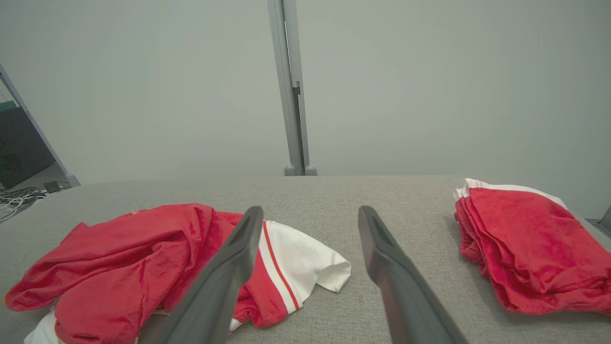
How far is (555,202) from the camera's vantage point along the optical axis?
0.271 metres

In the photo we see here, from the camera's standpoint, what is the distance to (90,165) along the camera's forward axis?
0.944 m

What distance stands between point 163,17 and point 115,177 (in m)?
0.660

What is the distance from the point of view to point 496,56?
0.552 meters

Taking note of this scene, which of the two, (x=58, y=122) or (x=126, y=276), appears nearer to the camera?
(x=126, y=276)

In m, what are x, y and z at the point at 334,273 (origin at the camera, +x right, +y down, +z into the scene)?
(0.031, 0.084, 0.241)

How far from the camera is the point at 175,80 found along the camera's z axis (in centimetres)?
71.8

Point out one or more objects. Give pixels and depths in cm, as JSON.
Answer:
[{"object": "garment", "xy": [143, 253], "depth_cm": 24.1}]

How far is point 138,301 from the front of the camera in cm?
19.5

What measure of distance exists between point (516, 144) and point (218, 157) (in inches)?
36.71

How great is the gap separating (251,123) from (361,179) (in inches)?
18.14

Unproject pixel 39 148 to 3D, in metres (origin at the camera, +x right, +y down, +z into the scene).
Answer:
(-2.030, -0.320, 1.716)

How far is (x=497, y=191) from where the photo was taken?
26.9cm

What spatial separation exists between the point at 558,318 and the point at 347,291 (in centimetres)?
18.9

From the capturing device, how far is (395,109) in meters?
0.660

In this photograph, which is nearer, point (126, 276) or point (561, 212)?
point (126, 276)

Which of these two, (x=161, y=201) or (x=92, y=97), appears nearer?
(x=161, y=201)

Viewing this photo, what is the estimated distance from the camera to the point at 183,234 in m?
0.244
